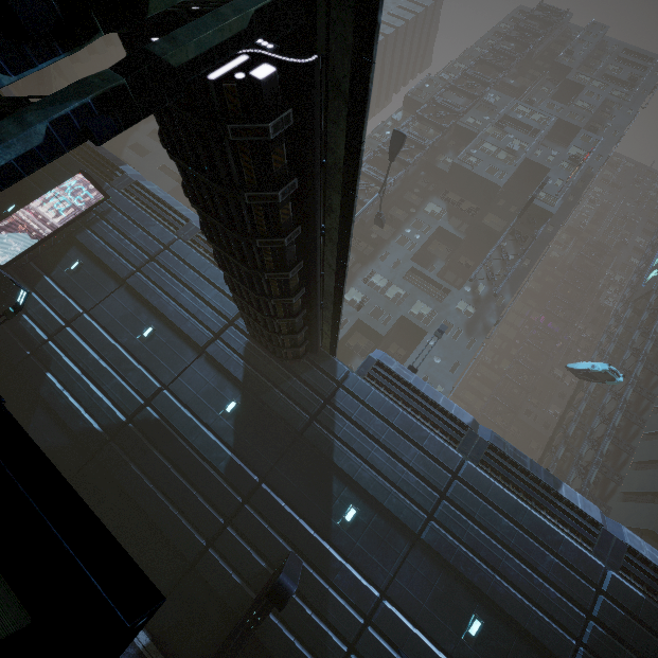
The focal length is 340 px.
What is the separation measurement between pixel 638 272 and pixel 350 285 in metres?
42.5

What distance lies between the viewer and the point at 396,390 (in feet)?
51.6

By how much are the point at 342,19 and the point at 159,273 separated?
51.4 feet

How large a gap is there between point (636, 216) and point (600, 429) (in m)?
62.1

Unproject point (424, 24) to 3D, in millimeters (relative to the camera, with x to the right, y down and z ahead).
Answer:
(16987, -54300, 60806)

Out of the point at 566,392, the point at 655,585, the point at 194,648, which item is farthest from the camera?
the point at 566,392

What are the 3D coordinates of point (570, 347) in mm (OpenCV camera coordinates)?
(41911, 3117, 59358)

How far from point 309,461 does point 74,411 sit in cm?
1036

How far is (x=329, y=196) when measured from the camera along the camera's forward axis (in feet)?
25.9

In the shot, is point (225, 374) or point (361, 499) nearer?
point (361, 499)

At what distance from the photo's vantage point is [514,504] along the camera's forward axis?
13.4 meters

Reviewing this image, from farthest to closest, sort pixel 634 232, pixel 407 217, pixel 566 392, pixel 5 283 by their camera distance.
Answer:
pixel 634 232 → pixel 566 392 → pixel 407 217 → pixel 5 283

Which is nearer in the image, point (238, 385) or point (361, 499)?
point (361, 499)

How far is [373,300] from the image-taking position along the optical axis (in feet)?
110

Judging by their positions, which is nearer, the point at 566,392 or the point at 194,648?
the point at 194,648

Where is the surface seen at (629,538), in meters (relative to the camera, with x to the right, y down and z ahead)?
(12.06, 8.41, 13.72)

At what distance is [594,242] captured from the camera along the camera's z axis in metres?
67.9

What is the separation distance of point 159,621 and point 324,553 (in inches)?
241

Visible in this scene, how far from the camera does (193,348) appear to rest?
16.1m

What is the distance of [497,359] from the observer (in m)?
58.0

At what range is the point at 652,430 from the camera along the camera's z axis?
29.5 m

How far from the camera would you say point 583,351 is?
5913cm

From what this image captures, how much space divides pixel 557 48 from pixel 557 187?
35.8m
